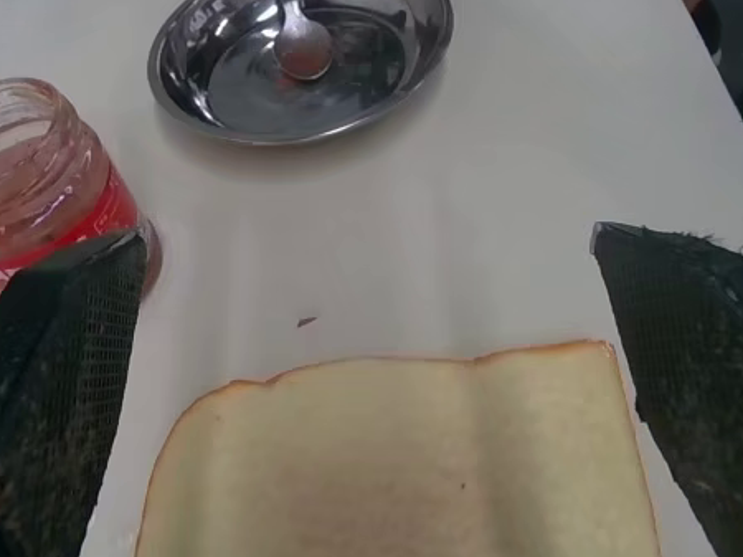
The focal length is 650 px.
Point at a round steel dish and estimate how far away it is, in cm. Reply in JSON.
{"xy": [217, 78], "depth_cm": 32.0}
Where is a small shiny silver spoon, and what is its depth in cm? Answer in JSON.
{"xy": [306, 43], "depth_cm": 31.6}
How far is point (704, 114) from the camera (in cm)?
26.0
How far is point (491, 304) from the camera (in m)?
0.227
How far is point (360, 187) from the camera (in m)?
0.272
